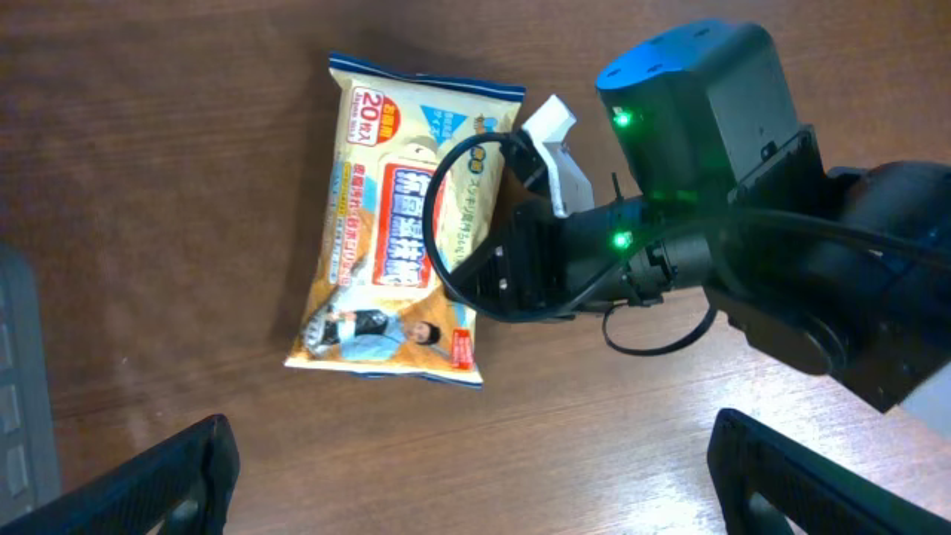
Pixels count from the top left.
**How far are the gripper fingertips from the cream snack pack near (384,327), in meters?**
0.238 meters.

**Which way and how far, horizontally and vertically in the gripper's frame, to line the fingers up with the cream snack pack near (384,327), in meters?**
Left 0.062 meters, then down 0.106 meters.

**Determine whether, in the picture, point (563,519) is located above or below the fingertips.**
Below.

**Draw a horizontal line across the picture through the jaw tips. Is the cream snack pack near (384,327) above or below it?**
Above.

